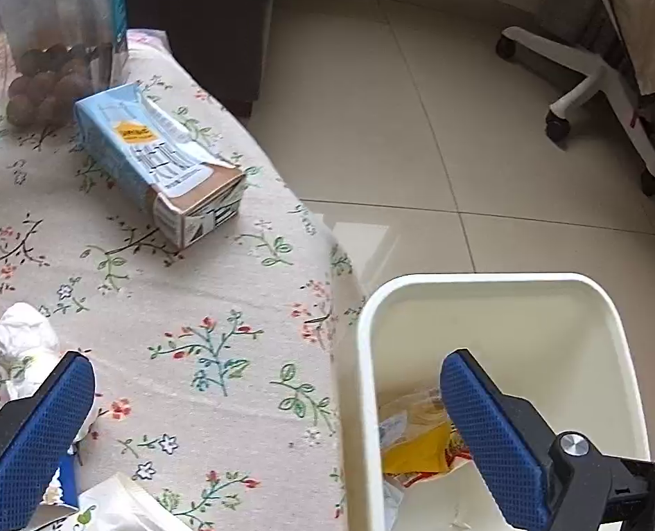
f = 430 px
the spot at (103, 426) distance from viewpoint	18cm
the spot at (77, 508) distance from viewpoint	13cm
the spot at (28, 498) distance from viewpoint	6cm
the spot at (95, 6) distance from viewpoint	20cm
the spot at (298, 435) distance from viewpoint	20cm
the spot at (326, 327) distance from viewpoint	24cm
